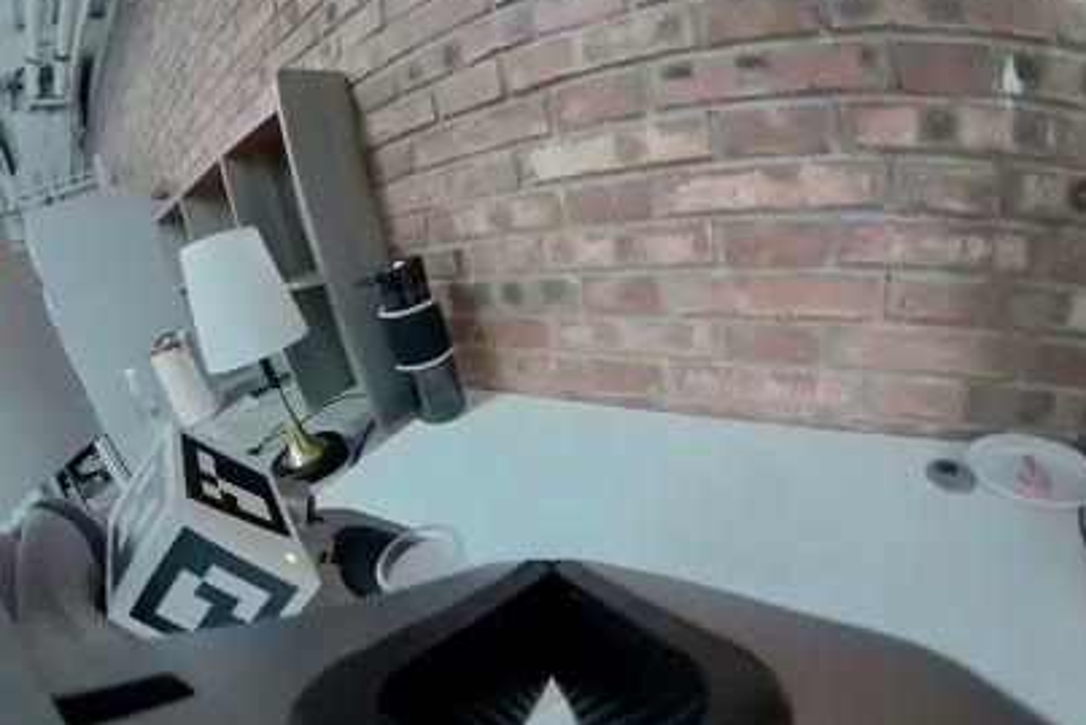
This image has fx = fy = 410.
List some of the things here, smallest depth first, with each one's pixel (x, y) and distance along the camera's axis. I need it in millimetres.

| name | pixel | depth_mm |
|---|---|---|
| white plate | [421, 553] | 239 |
| white lampshade lamp | [243, 311] | 457 |
| gray wooden shelf | [297, 179] | 504 |
| black cylindrical bottle | [410, 313] | 547 |

